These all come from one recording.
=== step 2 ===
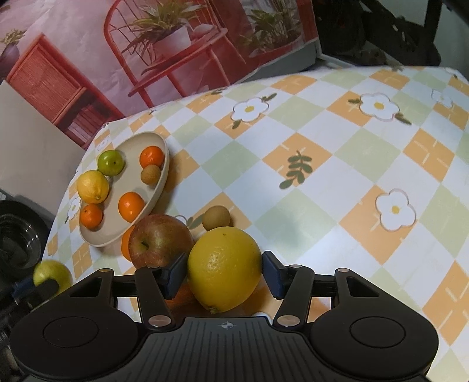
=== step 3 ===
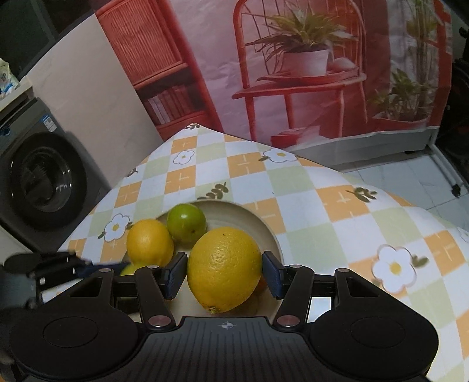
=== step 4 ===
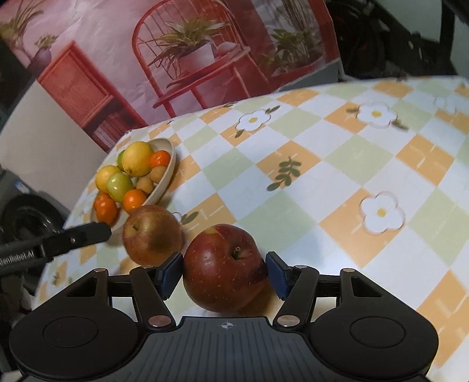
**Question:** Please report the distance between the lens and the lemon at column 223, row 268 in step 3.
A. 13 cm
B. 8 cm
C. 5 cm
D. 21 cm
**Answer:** A. 13 cm

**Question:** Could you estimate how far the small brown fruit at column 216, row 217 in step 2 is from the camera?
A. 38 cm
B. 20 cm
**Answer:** B. 20 cm

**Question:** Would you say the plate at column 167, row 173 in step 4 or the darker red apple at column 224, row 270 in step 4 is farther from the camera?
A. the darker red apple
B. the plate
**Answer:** B. the plate

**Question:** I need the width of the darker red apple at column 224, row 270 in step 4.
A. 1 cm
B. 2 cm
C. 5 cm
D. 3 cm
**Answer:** C. 5 cm

